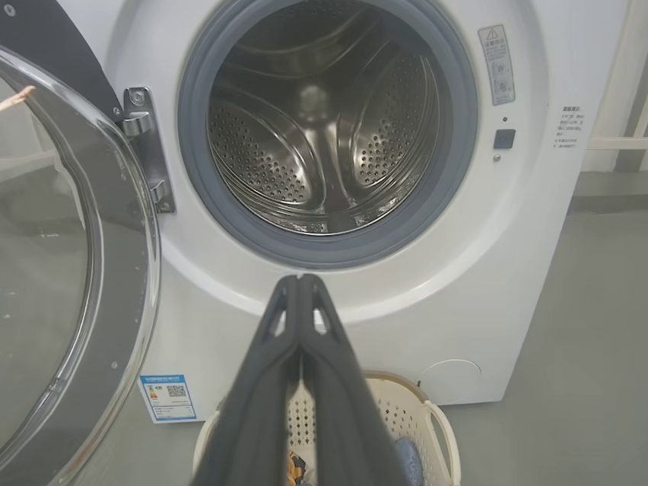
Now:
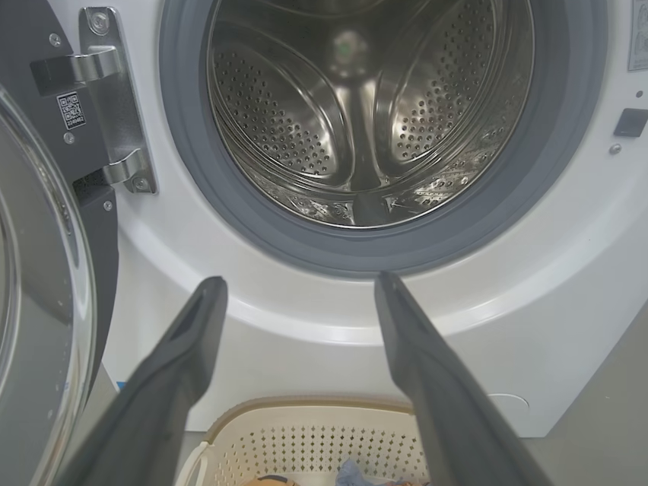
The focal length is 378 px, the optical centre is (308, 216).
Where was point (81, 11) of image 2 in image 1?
[125, 90]
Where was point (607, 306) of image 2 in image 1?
[520, 276]
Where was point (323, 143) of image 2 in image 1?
[298, 175]
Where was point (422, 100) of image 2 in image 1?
[376, 135]
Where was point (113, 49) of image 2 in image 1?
[147, 114]
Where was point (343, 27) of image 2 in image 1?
[306, 83]
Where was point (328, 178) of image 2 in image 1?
[305, 204]
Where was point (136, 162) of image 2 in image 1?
[162, 190]
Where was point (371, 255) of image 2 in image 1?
[339, 250]
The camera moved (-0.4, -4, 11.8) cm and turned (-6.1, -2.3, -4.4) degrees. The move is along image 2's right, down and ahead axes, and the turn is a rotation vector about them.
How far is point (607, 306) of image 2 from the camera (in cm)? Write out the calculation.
In image 1: (520, 276)
Lens distortion: too large to triangulate
Depth ≈ 36.2 cm
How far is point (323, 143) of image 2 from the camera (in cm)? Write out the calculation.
In image 1: (298, 175)
Lens distortion: small
With the camera's turn undone = (298, 175) rotated by (6.1, 2.3, 4.4) degrees = (318, 134)
Disparity in y = 134 − 143 = -9 px, too small to triangulate
Depth ≈ 62.3 cm
